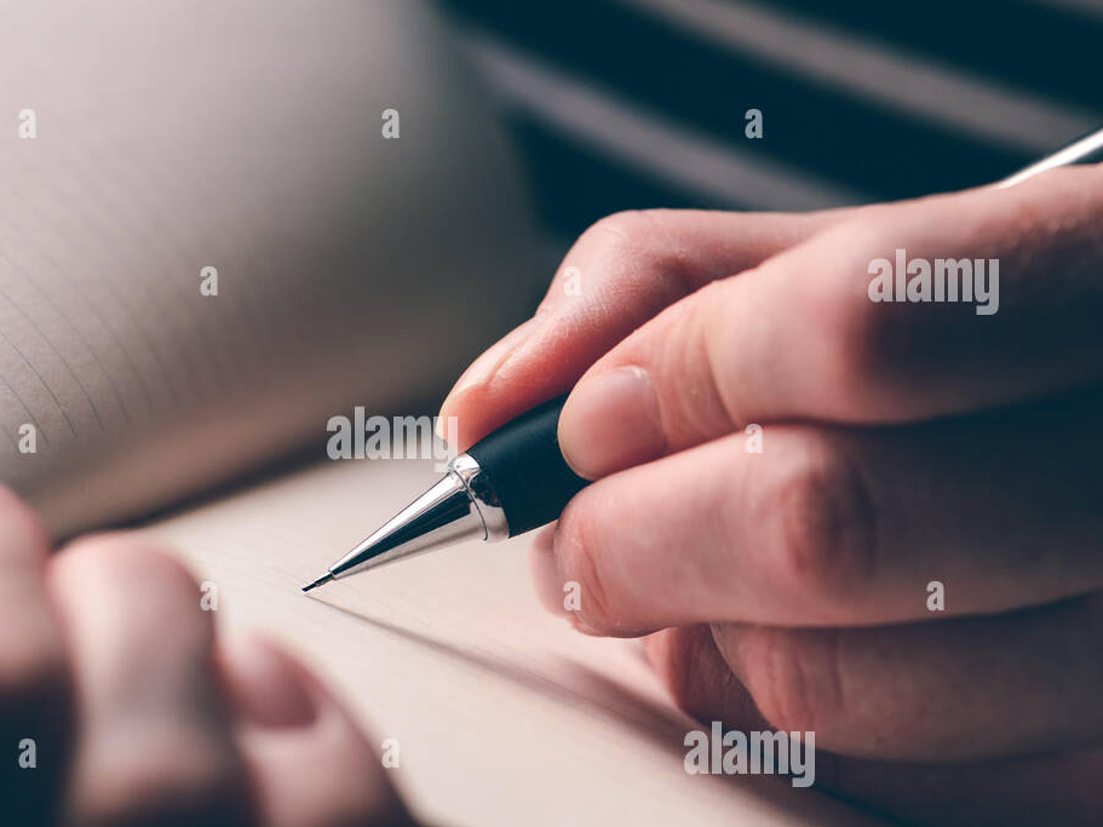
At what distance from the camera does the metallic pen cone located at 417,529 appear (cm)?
about 16.2 cm
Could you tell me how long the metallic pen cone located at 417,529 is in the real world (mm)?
about 19 mm
